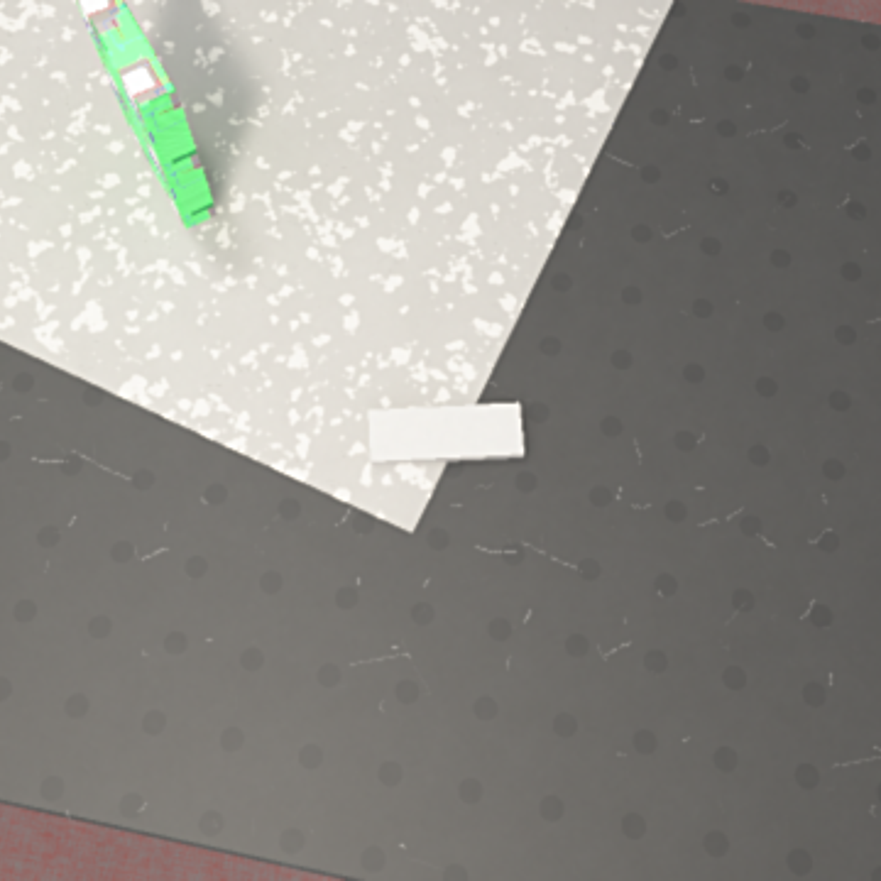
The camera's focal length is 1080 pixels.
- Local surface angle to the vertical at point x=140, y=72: 89°
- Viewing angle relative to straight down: 18°
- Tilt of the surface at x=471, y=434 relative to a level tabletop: 0°
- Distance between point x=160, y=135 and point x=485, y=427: 22.7cm
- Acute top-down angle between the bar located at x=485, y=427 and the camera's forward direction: 82°
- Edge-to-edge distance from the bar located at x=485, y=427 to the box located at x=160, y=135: 15.4cm
